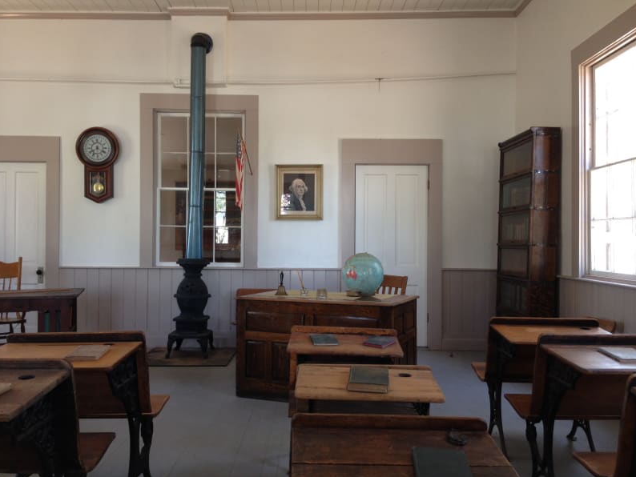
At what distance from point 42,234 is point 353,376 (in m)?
5.38

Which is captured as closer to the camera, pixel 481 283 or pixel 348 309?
pixel 348 309

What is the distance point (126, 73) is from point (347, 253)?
3.74m

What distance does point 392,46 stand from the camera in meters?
5.71

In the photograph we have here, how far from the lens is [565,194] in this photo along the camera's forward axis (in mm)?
4463

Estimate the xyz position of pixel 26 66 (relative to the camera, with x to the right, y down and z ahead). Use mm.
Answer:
(-3826, -2252, 5662)

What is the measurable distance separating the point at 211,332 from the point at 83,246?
82.0 inches

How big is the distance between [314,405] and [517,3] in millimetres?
5593

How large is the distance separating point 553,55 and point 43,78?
6.22 metres

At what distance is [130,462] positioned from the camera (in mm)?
2293

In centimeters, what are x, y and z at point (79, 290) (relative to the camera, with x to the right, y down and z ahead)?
(-264, 57, 479)

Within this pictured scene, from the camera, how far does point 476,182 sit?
222 inches

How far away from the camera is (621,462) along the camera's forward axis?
4.78 ft

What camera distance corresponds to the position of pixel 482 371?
3.01 meters

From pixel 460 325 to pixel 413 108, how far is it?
290cm

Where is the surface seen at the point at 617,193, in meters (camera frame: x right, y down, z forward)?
(2.64, -0.40, 3.81)

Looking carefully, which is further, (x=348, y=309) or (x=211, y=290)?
(x=211, y=290)

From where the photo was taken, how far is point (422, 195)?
5699mm

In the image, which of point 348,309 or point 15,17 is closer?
point 348,309

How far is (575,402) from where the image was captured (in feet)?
7.68

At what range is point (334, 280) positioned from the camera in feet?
18.5
